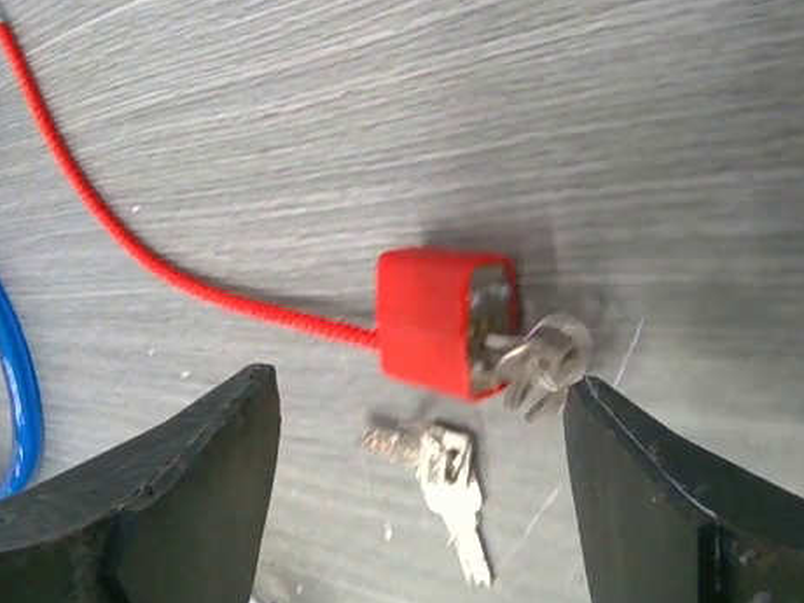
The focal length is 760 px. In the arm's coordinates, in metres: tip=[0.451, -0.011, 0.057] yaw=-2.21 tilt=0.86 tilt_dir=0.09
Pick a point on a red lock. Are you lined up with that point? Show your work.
Red lock: at (444, 291)
Going straight down, the gripper lands at: (507, 346)
Gap right in the image ≈ -0.013 m
Gap up in the image ≈ 0.011 m
Image right, in the arm's axes = (cos(yaw), sin(yaw)) = (cos(-2.21), sin(-2.21)) = (-0.597, -0.803)
Image up, in the arm's axes = (-sin(yaw), cos(yaw)) = (0.803, -0.597)
Move = gap right * image right + gap up * image up = -0.013 * (-0.597, -0.803) + 0.011 * (0.803, -0.597) = (0.017, 0.004) m
New position = tip + move = (0.451, -0.011) + (0.017, 0.004) = (0.468, -0.007) m
Length of the move = sqrt(0.017^2 + 0.004^2) = 0.017 m
Lined up (within 0.02 m)? 0.017 < 0.02, so yes
